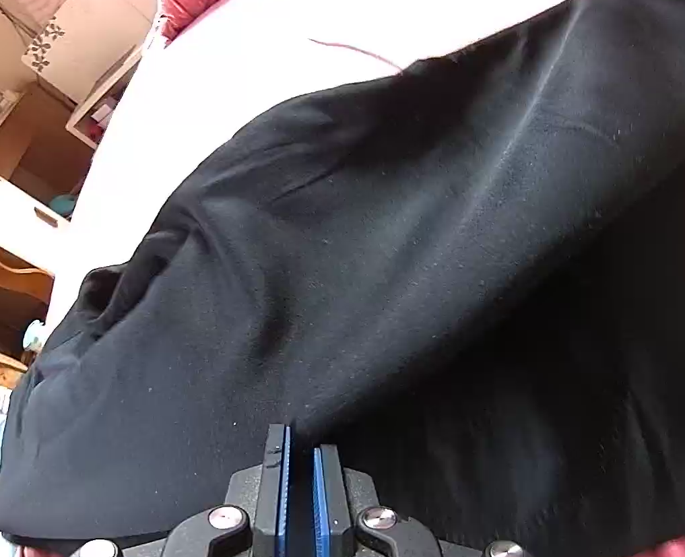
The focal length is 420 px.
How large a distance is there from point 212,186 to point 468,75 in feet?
0.408

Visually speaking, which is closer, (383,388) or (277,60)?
(383,388)

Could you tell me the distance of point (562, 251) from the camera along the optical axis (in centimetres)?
11.4

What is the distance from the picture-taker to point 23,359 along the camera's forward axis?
109.6 centimetres

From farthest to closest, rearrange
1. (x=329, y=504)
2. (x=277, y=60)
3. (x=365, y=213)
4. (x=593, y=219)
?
(x=277, y=60), (x=365, y=213), (x=593, y=219), (x=329, y=504)

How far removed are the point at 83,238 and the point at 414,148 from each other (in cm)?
51.9

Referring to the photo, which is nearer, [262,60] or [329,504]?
[329,504]

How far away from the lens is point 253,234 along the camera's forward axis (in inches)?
6.54

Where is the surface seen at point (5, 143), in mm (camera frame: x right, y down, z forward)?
(-1434, -652, 1302)

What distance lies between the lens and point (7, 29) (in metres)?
1.144

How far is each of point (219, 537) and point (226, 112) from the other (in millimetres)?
435

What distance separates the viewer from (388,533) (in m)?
0.069

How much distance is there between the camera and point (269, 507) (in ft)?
0.255

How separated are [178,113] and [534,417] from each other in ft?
1.822

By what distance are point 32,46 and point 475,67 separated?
6.382 feet

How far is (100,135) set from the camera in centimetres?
147.1

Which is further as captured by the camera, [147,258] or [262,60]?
[262,60]

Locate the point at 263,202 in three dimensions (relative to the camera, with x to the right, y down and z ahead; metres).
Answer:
(-0.033, -0.032, 0.170)

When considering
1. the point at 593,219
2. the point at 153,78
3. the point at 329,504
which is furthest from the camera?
the point at 153,78

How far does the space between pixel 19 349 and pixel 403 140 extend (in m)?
1.566

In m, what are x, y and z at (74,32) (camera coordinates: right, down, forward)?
(-1.059, -1.077, 1.236)

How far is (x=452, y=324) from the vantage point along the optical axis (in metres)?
0.118

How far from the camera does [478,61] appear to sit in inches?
6.44
